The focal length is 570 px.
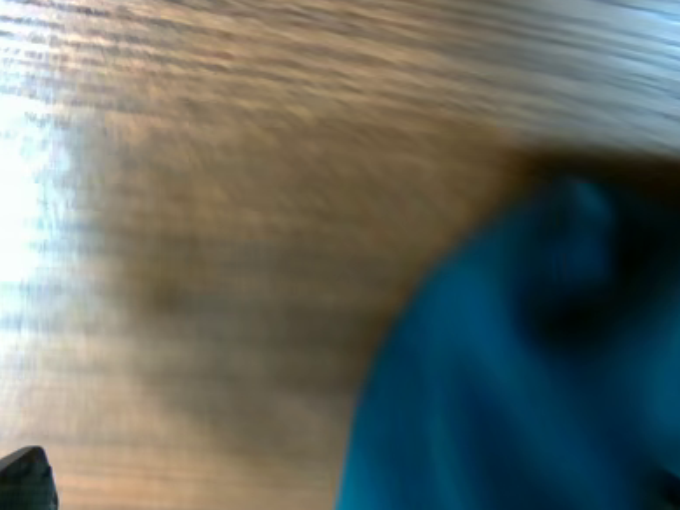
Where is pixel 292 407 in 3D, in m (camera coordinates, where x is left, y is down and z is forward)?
(0.011, 0.036, 0.131)

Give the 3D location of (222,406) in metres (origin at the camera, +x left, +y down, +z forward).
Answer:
(0.027, 0.035, 0.128)

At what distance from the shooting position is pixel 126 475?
0.143 metres

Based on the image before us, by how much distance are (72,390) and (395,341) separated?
0.229 feet

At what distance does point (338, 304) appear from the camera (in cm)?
11.1

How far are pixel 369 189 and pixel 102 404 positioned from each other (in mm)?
78

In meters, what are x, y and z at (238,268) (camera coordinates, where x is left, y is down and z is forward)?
(0.018, 0.002, 0.102)

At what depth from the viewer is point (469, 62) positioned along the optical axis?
0.082 meters

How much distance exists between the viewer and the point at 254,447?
14.0 centimetres

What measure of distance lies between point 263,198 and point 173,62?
0.99 inches

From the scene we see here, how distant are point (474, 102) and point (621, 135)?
1.03 inches

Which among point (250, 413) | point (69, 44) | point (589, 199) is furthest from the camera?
point (250, 413)

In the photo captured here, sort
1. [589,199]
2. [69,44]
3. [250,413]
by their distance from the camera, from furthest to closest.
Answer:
[250,413] > [589,199] > [69,44]

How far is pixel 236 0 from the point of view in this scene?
7.4cm

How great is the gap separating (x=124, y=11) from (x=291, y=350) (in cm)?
7.0

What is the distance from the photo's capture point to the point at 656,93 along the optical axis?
89 millimetres

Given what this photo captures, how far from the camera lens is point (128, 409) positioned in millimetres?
125

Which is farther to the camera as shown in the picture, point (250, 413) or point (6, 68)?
point (250, 413)

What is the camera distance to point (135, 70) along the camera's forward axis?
7.8 centimetres

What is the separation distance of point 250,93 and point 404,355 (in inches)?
2.37

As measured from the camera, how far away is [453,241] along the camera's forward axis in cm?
10.4

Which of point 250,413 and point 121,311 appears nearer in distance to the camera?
point 121,311

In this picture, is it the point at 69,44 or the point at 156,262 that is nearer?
the point at 69,44
